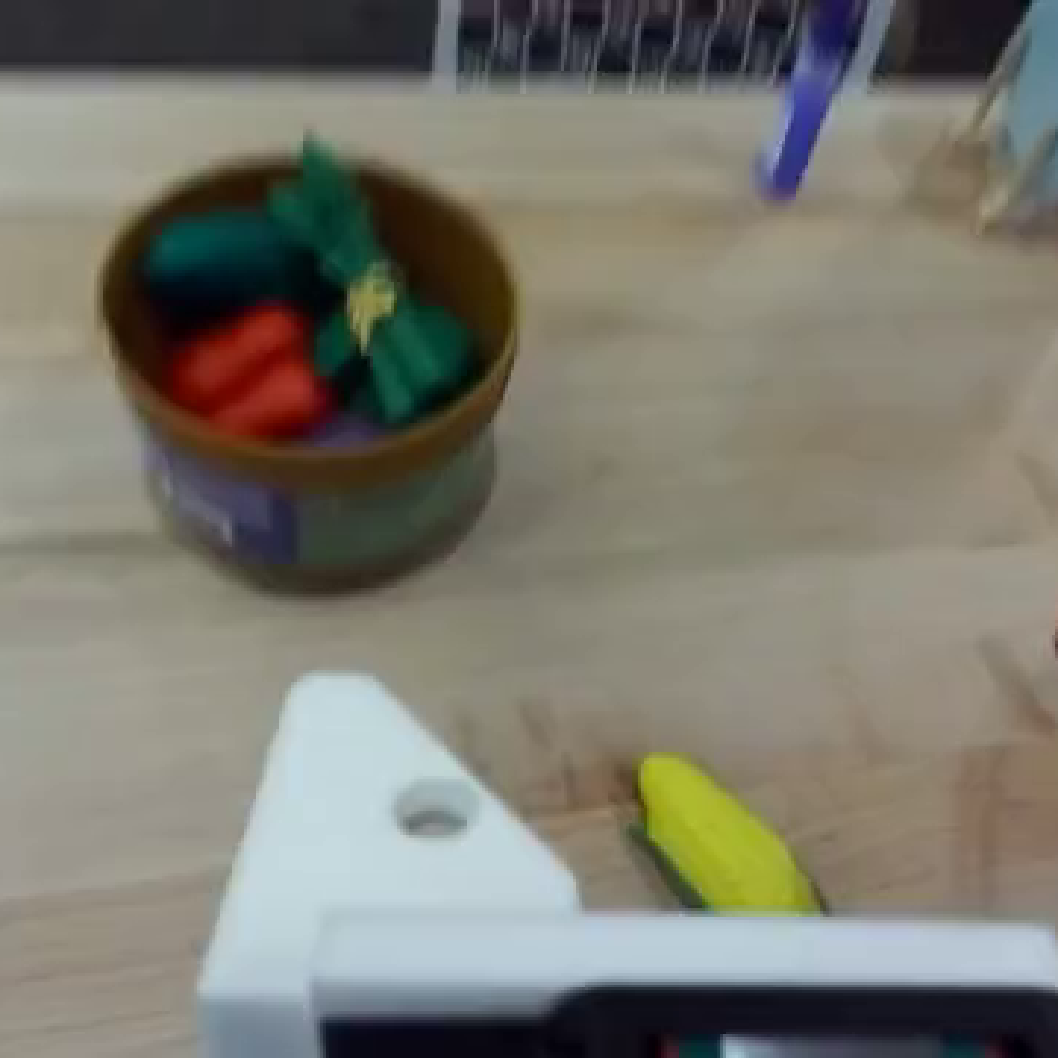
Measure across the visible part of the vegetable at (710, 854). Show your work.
Real span ≈ 3.8 cm
Edges: (675, 890), (754, 811)
Span in pixels = √((754 − 675)² + (890 − 811)²) = 112 px
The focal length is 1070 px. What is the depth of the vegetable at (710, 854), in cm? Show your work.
Distance from the camera = focal length × real span / span in pixels = 1070 × 3.8 / 112 = 36.3 cm
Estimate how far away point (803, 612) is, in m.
0.445
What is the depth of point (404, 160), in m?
0.559
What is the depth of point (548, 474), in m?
0.463
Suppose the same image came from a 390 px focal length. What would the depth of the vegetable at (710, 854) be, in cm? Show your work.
Distance from the camera = focal length × real span / span in pixels = 390 × 3.8 / 112 = 13.2 cm
